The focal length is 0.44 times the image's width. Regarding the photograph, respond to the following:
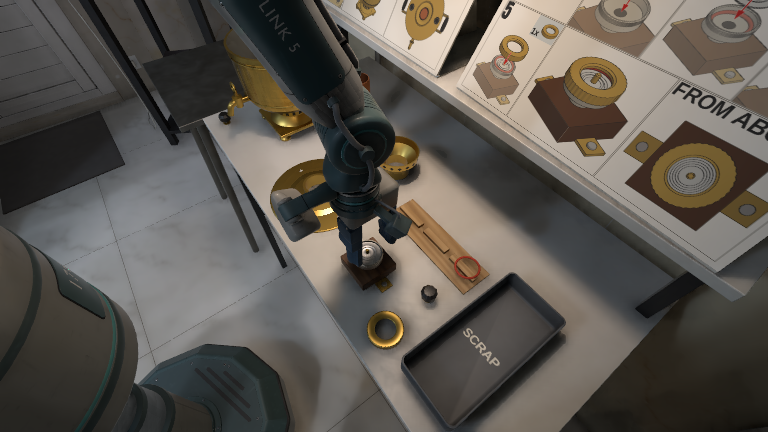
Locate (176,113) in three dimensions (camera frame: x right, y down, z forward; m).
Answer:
(-0.603, -0.298, 1.010)

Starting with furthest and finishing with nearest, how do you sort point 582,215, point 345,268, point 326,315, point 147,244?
point 147,244 → point 326,315 → point 582,215 → point 345,268

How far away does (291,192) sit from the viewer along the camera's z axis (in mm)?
445

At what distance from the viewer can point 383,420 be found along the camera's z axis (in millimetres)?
1142

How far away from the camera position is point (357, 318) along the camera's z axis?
0.571m

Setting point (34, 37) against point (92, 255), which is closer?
point (92, 255)

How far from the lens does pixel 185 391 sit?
1.015 m

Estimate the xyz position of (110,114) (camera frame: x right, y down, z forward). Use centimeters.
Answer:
(-168.0, -62.4, 213.6)

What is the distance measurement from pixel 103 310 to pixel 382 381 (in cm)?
41.7

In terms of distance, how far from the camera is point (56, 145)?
6.408ft

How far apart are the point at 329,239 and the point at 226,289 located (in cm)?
97.0

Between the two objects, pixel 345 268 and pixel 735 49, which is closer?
pixel 735 49

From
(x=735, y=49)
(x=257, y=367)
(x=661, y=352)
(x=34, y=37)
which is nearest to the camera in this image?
(x=735, y=49)

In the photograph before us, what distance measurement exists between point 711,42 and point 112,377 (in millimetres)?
825

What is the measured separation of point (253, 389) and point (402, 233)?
86.3cm

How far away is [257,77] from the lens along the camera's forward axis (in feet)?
2.283

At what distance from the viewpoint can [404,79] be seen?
1.033 metres

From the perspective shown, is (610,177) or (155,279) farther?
(155,279)

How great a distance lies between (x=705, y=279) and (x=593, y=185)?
0.501 feet

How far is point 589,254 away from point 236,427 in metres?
0.992

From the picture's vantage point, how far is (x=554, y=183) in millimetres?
763

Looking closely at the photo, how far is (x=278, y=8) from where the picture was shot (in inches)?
9.52

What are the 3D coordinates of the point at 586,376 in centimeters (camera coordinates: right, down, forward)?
(30.1, 23.8, 51.6)
